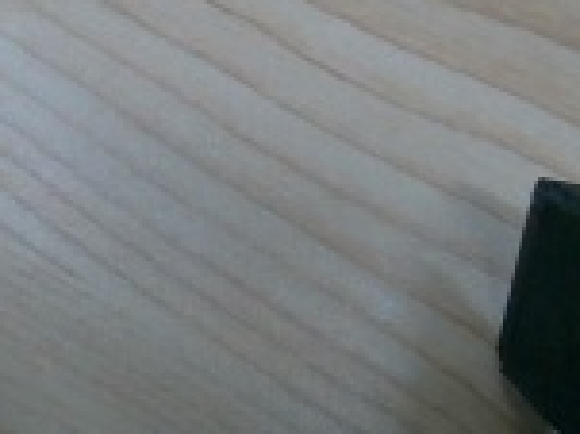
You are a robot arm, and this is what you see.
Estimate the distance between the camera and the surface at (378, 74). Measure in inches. ~5.0 in
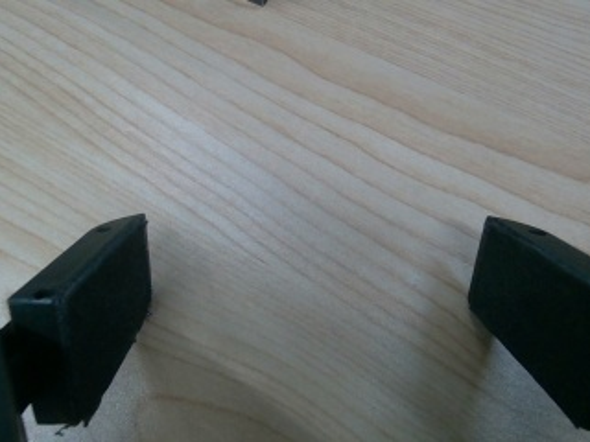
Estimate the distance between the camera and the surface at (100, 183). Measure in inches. ~4.5 in
